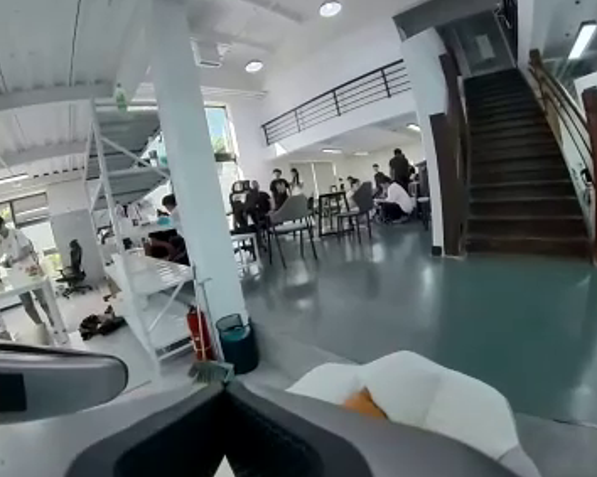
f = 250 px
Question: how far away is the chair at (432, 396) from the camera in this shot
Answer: It's roughly 0.6 m from the lens.

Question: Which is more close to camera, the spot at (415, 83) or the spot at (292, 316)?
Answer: The spot at (292, 316).

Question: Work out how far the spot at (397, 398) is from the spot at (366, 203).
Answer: I get 3.1 m.

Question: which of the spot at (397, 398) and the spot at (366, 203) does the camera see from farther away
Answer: That would be the spot at (366, 203).

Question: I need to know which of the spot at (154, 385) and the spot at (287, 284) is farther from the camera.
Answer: I'd go with the spot at (287, 284).

